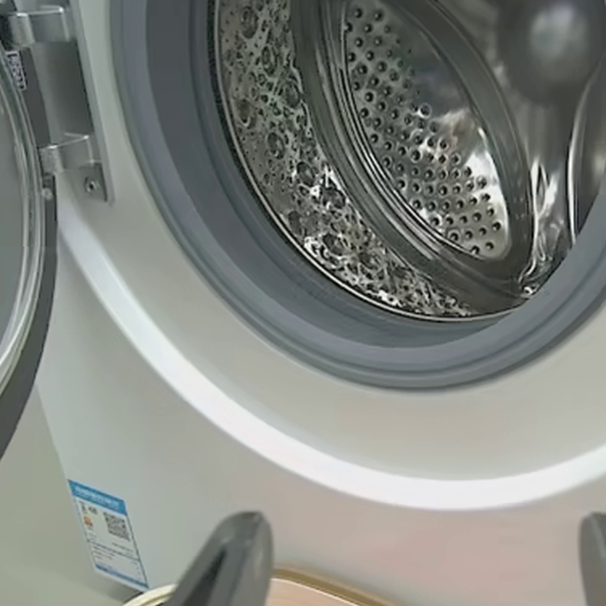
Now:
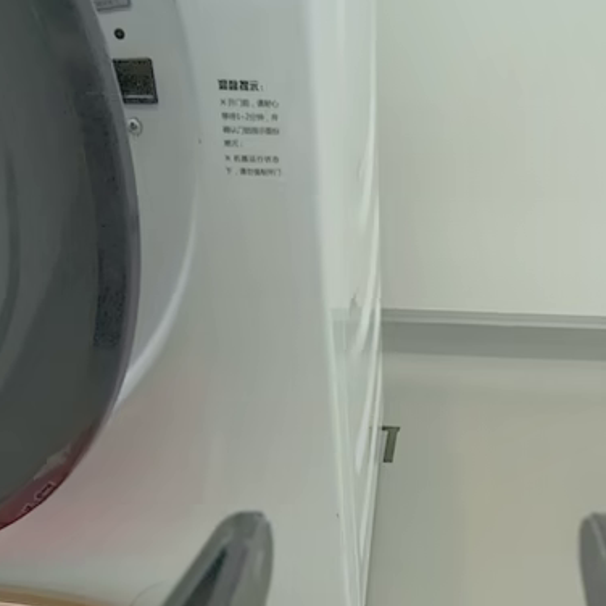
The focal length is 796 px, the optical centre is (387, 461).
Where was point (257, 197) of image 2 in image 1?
out of view
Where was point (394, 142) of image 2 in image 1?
out of view
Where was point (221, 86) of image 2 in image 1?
out of view
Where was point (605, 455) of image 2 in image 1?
out of view
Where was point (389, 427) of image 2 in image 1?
out of view
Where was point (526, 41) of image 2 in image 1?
out of view
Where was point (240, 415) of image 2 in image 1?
out of view
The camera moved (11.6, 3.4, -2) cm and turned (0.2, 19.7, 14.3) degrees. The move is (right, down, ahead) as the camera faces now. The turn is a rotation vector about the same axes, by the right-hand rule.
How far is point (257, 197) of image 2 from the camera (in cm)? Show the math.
Match in image 1: out of view, so can't triangulate
Depth by eye ≈ 38.6 cm
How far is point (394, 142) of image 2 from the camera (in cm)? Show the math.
Match in image 1: out of view, so can't triangulate
Depth by eye ≈ 94.3 cm
